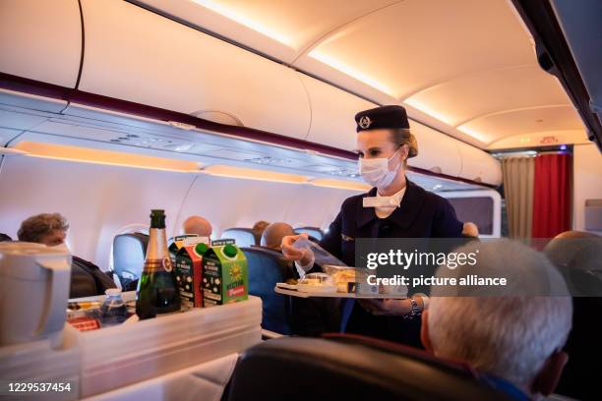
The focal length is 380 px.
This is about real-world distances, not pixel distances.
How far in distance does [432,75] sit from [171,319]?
367 cm

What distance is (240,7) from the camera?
2.64 metres

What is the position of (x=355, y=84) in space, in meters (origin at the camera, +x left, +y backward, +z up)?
(-0.55, -3.83, 1.17)

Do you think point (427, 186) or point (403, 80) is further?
point (427, 186)

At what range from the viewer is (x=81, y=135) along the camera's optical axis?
2.99m

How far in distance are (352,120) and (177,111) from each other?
189 cm

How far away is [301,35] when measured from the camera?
119 inches

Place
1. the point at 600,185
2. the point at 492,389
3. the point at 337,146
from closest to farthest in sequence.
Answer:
the point at 492,389
the point at 337,146
the point at 600,185

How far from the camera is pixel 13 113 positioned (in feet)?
7.49

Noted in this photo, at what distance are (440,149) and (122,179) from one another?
436 cm

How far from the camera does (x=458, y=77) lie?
3998 mm

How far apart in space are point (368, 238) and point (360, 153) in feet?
1.71

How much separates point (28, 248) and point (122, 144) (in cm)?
273

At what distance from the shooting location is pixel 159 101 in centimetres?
234

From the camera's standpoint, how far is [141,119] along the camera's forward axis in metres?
2.38

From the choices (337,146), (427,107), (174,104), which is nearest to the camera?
(174,104)

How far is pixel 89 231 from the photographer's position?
4.60 m

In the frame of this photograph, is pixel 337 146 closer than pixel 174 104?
No

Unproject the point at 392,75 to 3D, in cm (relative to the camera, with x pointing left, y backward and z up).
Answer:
(-94, -391, 128)

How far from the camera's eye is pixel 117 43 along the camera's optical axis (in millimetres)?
2045

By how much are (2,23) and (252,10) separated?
153 cm

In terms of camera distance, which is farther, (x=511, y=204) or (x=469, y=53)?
(x=511, y=204)

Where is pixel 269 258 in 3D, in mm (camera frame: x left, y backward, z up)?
(220, -2621, -402)
